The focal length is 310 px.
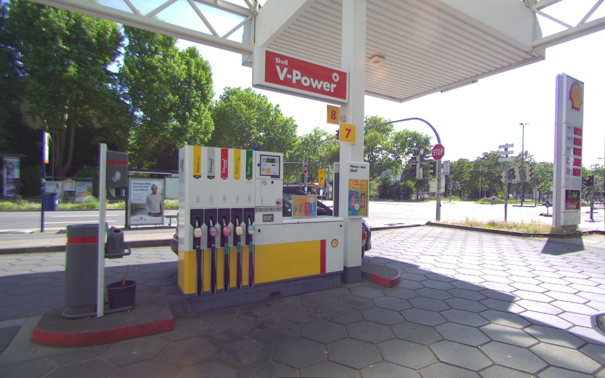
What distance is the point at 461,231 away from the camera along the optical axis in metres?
11.6

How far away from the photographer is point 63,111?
36223 millimetres

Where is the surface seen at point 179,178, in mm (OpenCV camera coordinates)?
(-1422, -139, 3532)

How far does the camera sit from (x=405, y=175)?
64859 millimetres

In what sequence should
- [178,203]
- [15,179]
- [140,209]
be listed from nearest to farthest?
[178,203] → [140,209] → [15,179]

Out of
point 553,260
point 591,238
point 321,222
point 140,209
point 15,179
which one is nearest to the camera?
point 321,222

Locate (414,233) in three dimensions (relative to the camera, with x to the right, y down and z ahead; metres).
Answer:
(3.94, 1.46, 11.11)

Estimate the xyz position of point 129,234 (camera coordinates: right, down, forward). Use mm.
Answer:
(-5682, 1351, 10030)

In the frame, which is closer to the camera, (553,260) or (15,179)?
(553,260)

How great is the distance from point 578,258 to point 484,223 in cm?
531

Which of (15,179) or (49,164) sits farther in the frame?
(49,164)

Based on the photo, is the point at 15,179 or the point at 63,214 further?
the point at 15,179

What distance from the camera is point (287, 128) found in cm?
5672

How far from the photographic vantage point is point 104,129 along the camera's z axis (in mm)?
41125

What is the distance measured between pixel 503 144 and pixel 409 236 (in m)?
10.9

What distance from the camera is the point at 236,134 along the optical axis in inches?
2254

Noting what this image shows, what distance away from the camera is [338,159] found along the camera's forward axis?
512cm

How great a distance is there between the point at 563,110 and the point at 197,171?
579 inches

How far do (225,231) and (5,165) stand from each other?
39115 mm

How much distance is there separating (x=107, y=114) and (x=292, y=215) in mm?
35515

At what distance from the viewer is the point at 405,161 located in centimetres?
6608

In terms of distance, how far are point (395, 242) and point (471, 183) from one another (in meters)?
77.8

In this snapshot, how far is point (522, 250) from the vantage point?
26.3ft
